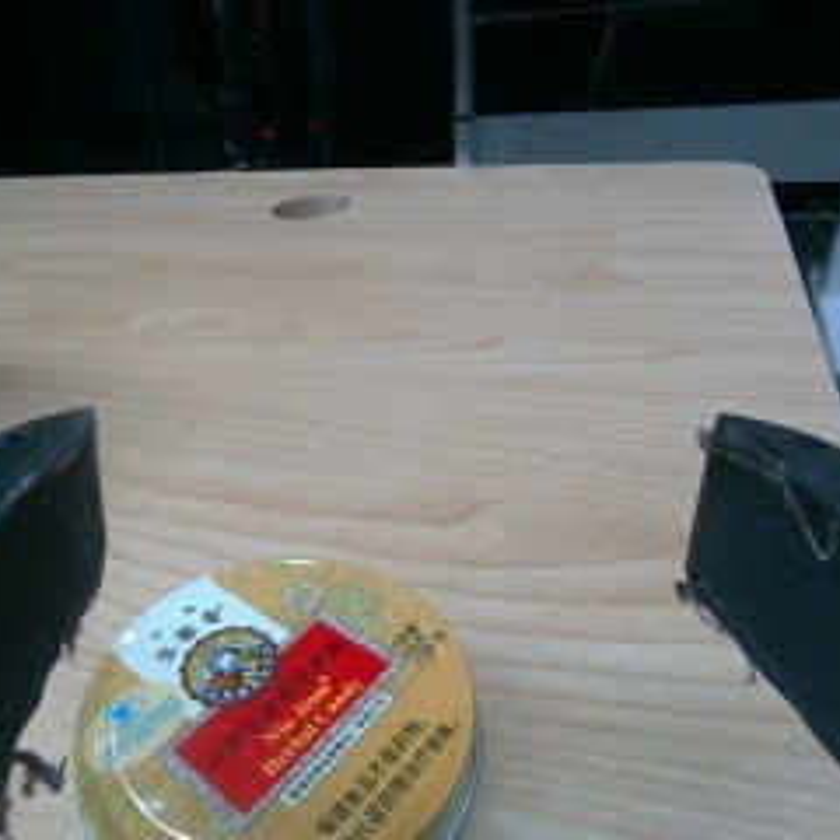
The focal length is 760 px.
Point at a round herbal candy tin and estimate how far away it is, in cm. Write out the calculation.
Pixel: (278, 722)
Endpoints: (85, 700), (474, 700)
Size in pixels = 474 - 85 = 389 px
True size: about 6.9 cm
Depth = focal length * true size / size in pixels = 760 * 6.9 / 389 = 13.5 cm
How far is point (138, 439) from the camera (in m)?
0.259
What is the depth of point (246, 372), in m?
0.291
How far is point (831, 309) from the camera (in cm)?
148.1
